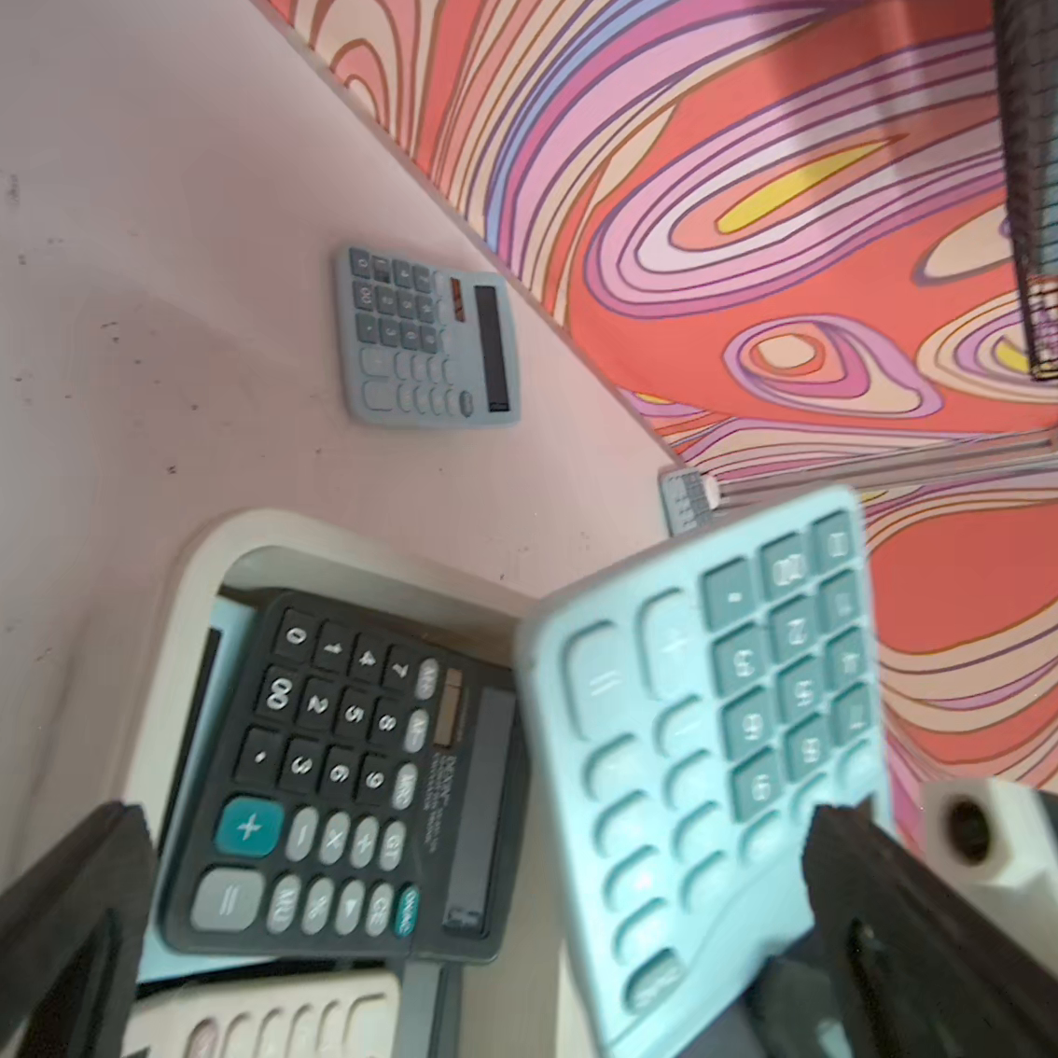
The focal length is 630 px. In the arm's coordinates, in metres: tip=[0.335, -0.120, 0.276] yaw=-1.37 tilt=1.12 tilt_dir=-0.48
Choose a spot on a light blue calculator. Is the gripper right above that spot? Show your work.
Light blue calculator: pixel (697, 667)
Going straight down, the gripper lands at: (156, 785)
Offset right in the picture ≈ 0.077 m
Offset up in the picture ≈ 0.027 m
Picture right, in the arm's axes = (cos(yaw), sin(yaw)) = (cos(-1.37), sin(-1.37)) = (0.199, -0.980)
Picture up, in the arm's axes = (-sin(yaw), cos(yaw)) = (0.980, 0.199)
Move = offset right * picture right + offset up * picture up = 0.077 * (0.199, -0.980) + 0.027 * (0.980, 0.199) = (0.042, -0.070) m
New position = tip + move = (0.335, -0.120) + (0.042, -0.070) = (0.377, -0.190) m
Length of the move = sqrt(0.042^2 + (-0.070)^2) = 0.082 m
Lined up (within 0.02 m)? 0.082 >= 0.02, so no
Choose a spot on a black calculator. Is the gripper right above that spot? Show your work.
Black calculator: pixel (354, 807)
Going straight down, the gripper lands at: (156, 785)
Offset right in the picture ≈ 0.099 m
Offset up in the picture ≈ -0.019 m
Picture right, in the arm's axes = (cos(yaw), sin(yaw)) = (cos(-1.37), sin(-1.37)) = (0.199, -0.980)
Picture up, in the arm's axes = (-sin(yaw), cos(yaw)) = (0.980, 0.199)
Move = offset right * picture right + offset up * picture up = 0.099 * (0.199, -0.980) + (-0.019) * (0.980, 0.199) = (0.001, -0.101) m
New position = tip + move = (0.335, -0.120) + (0.001, -0.101) = (0.336, -0.221) m
Length of the move = sqrt(0.001^2 + (-0.101)^2) = 0.101 m
Lined up (within 0.02 m)? 0.101 >= 0.02, so no
